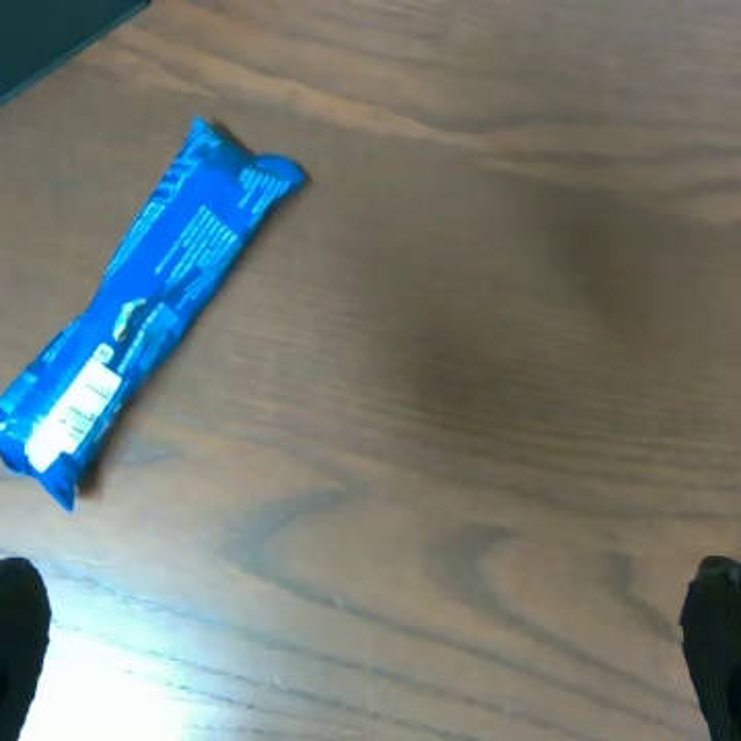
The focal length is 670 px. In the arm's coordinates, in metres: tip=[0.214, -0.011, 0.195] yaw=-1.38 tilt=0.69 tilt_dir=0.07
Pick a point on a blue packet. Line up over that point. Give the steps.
Blue packet: pixel (48, 420)
Spot straight below the gripper: (311, 565)
Gap right in the picture ≈ -0.108 m
Gap up in the picture ≈ 0.057 m
Picture right, in the arm's axes = (cos(yaw), sin(yaw)) = (cos(-1.38), sin(-1.38)) = (0.190, -0.982)
Picture up, in the arm's axes = (-sin(yaw), cos(yaw)) = (0.982, 0.190)
Move = gap right × picture right + gap up × picture up = -0.108 × (0.190, -0.982) + 0.057 × (0.982, 0.190) = (0.035, 0.117) m
Target = tip + move = (0.214, -0.011) + (0.035, 0.117) = (0.249, 0.106) m
Distance to move = √(0.035² + 0.117²) = 0.122 m
Lined up before moving (within 0.02 m)? 0.122 ≥ 0.02, so no
